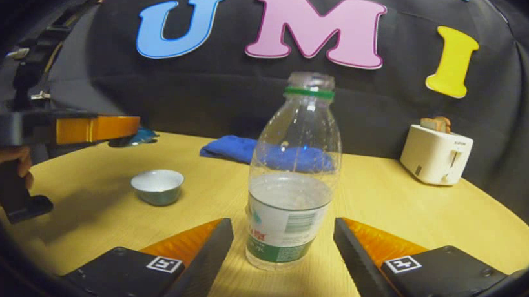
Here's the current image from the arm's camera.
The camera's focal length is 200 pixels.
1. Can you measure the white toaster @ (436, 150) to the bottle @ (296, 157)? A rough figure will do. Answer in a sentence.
I'd say 0.51 meters.
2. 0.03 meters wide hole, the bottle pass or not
No.
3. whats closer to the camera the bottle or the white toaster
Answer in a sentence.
The bottle is closer.
